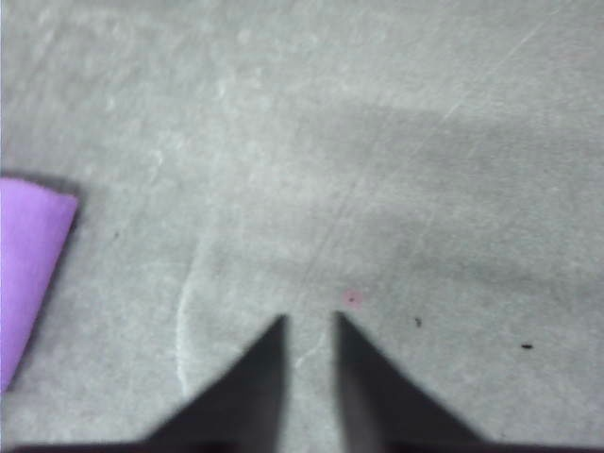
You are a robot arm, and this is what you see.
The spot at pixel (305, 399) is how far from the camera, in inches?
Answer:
About 9 inches from the camera.
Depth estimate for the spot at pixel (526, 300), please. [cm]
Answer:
It's roughly 22 centimeters from the lens.
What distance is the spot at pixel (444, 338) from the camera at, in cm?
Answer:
Close to 22 centimeters.
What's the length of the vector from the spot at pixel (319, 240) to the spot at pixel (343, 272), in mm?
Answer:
The distance is about 24 millimeters.
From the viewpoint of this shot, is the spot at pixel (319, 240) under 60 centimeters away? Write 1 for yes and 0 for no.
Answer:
1
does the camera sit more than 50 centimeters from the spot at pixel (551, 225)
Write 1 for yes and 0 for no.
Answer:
0
